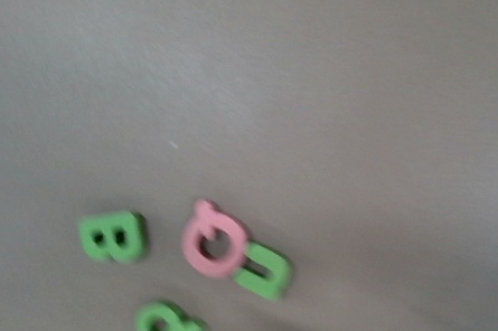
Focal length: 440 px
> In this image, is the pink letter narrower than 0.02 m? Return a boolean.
False
